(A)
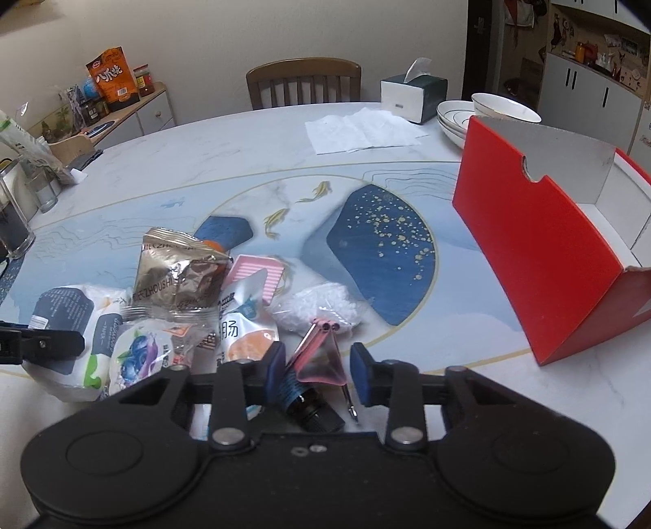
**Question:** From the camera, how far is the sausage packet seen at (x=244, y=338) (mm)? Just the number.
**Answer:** 189

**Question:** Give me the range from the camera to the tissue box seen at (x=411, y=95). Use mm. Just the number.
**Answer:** 450

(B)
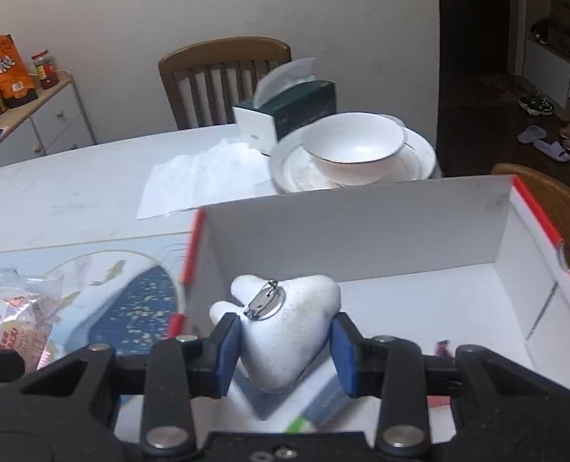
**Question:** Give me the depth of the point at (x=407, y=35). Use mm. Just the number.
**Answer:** 1176

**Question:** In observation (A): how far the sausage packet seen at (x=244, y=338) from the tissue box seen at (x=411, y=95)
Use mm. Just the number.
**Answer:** 495

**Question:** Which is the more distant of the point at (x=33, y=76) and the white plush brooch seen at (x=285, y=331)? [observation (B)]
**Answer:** point at (x=33, y=76)

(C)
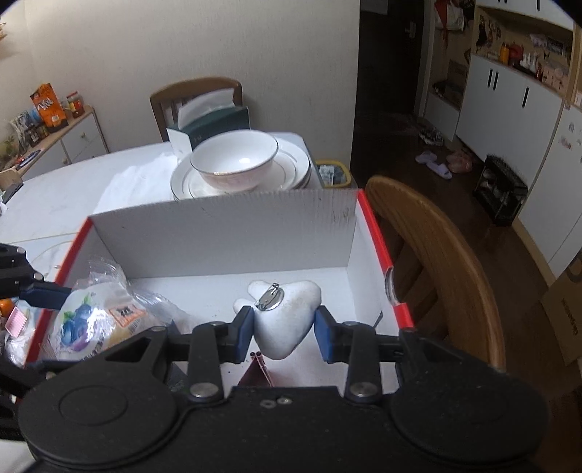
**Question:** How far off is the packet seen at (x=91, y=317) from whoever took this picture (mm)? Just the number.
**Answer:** 126

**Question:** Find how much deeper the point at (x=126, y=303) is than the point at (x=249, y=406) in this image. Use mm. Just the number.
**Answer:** 90

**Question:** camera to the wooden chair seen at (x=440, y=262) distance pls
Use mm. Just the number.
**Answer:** 315

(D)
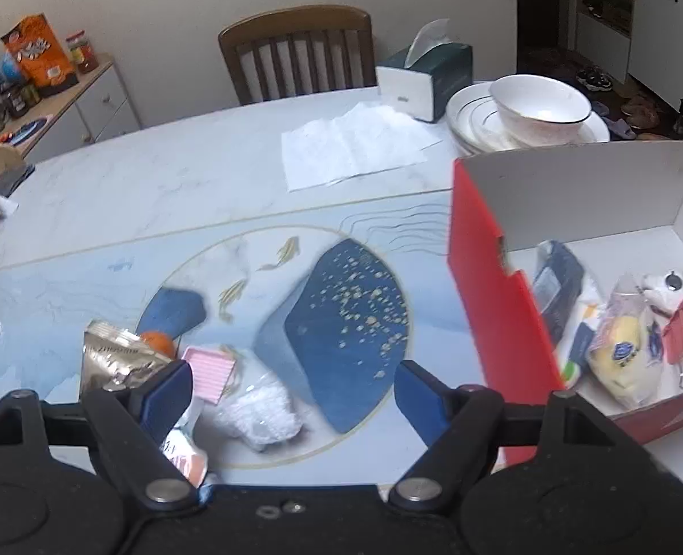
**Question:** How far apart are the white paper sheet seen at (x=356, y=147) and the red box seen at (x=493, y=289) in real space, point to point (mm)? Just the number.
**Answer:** 320

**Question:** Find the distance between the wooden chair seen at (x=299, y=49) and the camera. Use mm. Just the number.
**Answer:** 1161

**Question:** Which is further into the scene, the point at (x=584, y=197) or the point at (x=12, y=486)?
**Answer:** point at (x=584, y=197)

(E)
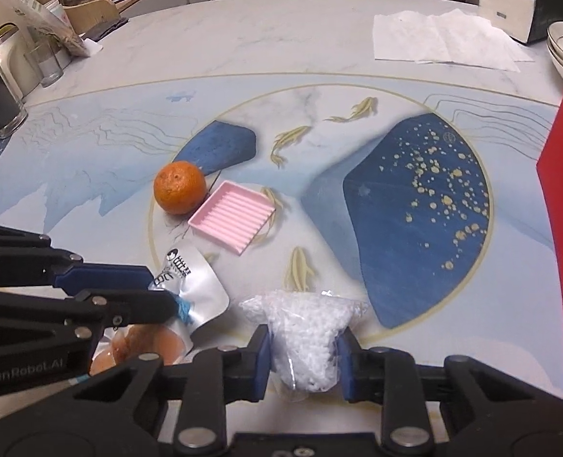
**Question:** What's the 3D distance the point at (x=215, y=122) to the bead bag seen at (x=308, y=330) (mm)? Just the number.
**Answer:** 239

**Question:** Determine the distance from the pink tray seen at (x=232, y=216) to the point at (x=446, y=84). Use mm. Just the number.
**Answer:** 243

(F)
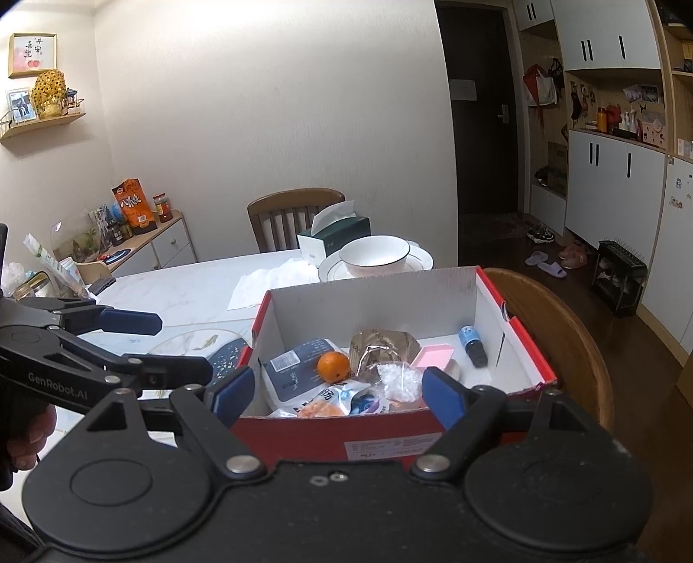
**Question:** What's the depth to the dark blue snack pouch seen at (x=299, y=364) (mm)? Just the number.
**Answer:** 360

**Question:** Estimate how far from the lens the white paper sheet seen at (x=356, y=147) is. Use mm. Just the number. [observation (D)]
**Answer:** 521

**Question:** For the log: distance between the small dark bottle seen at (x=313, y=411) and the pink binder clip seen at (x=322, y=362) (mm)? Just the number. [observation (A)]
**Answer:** 40

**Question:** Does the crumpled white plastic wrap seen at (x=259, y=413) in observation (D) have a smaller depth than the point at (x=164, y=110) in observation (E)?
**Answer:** Yes.

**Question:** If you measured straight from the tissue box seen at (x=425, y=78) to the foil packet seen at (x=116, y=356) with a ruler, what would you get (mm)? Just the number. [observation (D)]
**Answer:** 472

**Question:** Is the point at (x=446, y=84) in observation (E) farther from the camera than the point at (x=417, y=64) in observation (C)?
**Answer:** No.

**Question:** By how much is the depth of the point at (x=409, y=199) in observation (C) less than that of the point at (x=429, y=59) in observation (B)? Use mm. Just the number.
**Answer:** 867

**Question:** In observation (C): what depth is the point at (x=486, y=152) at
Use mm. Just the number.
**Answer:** 1552

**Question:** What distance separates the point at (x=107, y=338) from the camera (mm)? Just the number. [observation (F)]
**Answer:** 584

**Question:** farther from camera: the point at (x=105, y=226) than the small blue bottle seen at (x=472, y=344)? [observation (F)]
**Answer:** Yes.

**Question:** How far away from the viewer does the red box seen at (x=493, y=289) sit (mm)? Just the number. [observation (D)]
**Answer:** 263

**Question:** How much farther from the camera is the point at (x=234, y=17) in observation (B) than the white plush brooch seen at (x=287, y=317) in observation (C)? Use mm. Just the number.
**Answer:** 1019

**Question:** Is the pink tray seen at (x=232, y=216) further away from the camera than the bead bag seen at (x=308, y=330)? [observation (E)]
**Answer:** Yes.

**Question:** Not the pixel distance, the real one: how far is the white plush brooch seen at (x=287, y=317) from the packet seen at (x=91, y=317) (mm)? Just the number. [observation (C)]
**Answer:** 115

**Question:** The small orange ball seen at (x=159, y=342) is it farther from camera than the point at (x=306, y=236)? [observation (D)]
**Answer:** No.

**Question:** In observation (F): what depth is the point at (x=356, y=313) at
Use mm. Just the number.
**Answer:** 432

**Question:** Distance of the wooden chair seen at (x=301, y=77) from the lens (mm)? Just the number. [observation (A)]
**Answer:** 1036

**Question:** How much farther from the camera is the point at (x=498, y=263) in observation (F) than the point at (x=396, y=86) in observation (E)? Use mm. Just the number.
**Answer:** 1835

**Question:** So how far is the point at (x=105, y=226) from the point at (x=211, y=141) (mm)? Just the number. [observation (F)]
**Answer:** 624

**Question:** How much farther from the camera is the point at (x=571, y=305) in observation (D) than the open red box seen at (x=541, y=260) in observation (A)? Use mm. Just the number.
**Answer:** 110

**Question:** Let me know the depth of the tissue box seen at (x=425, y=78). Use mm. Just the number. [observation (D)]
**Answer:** 499

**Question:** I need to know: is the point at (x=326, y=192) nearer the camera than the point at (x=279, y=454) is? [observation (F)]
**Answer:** No.

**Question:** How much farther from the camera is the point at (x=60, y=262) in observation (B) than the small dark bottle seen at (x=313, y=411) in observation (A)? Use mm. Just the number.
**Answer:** 317

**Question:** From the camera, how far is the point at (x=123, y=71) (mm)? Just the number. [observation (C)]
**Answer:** 899

